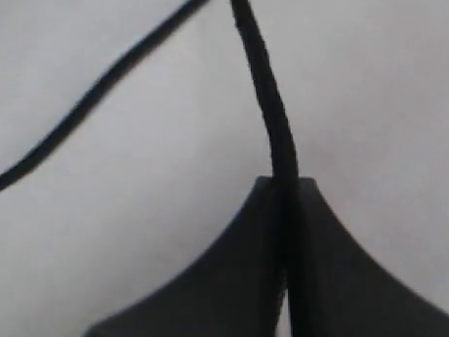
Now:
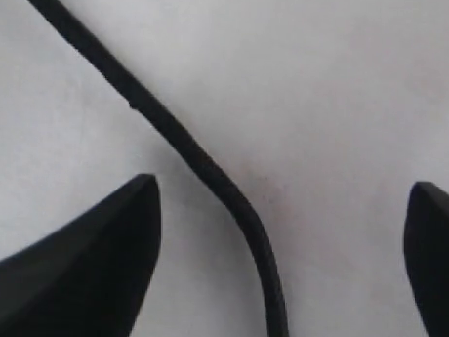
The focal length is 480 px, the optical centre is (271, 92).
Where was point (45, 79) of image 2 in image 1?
[306, 138]
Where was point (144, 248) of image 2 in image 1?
on the gripper
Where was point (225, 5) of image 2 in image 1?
[409, 127]
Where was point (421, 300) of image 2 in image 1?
on the gripper
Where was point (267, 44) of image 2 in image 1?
[425, 157]
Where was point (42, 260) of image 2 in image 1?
on the gripper
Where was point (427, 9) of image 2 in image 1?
out of view
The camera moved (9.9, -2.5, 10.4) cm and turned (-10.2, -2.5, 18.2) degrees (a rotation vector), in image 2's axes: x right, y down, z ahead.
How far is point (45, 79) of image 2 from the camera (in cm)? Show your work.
In image 1: (306, 138)
Lens distortion: small
With the camera's turn undone = (306, 138) rotated by (10.2, 2.5, -18.2) degrees = (326, 37)
Parallax in x = 326 - 45 = 281 px
Pixels from centre = 326 - 271 = 55 px
Depth = (focal length · move right - pixels from centre · move ahead) / parallax = (480 · 9.9 - 55 · 10.4) / 281 = (4752 - 572) / 281 = 4180 / 281 = 14.9 cm
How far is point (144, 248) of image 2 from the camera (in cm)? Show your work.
In image 1: it moves with the camera, so can't triangulate
Depth by eye ≈ 10.8 cm
